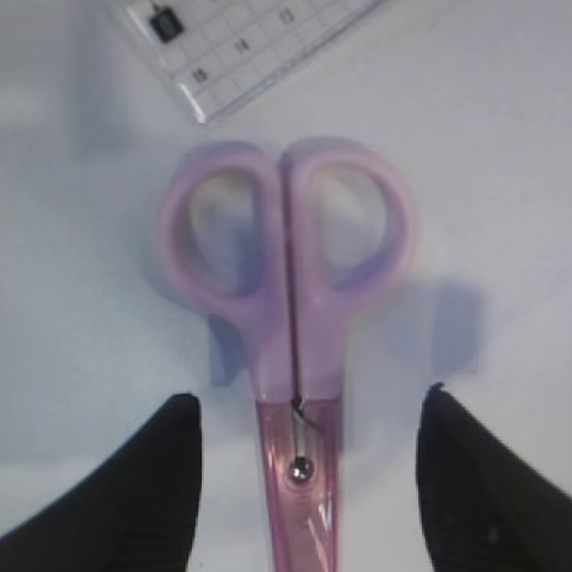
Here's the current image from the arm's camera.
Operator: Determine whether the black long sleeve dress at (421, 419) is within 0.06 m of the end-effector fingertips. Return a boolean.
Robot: not in frame
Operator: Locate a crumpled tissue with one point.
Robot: no crumpled tissue in view
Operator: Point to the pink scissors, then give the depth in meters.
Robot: (288, 284), 0.13 m
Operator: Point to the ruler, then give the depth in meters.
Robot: (244, 42), 0.11 m
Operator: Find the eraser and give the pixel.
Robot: no eraser visible
